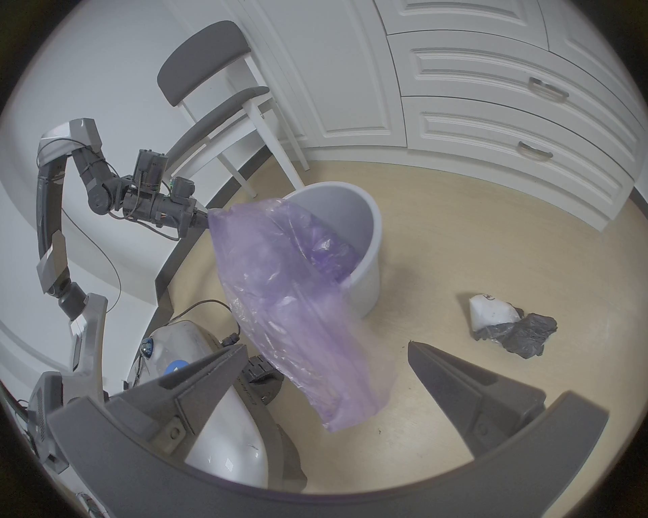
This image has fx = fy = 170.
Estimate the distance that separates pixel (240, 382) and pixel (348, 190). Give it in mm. Roughly 360 mm.
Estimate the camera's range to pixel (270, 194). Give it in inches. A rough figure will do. 33 in from the camera.
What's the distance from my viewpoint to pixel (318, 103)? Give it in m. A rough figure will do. 0.52 m, roughly.
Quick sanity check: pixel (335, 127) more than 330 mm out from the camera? Yes
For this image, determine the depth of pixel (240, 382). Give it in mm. About 230 mm.
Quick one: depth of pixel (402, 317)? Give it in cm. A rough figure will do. Somewhere near 36 cm.
